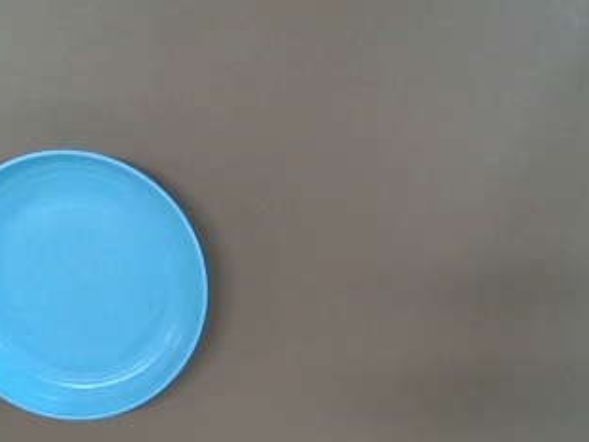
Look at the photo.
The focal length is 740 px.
Prompt: If I'm looking through this camera, how far away is the spot at pixel (477, 410)? I need it in millimetres. A rough figure will do. Return JSON.
Response: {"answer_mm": 566}

Prompt: Give me the depth of the spot at pixel (40, 359). I need it in millimetres. A rough figure will do. Return JSON.
Response: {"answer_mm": 542}

Prompt: Where along the depth axis is the spot at pixel (576, 383), counting from the camera? I need it in millimetres. A rough figure will do. Return JSON.
Response: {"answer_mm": 567}

Prompt: what is distance between the spot at pixel (138, 8) and the spot at pixel (349, 8)
I need it in millimetres. A rough figure will do. Return JSON.
Response: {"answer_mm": 147}

Prompt: At what distance from the camera does the spot at pixel (349, 8) appear? I need it in millimetres. A rough figure will do. Return JSON.
Response: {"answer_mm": 523}

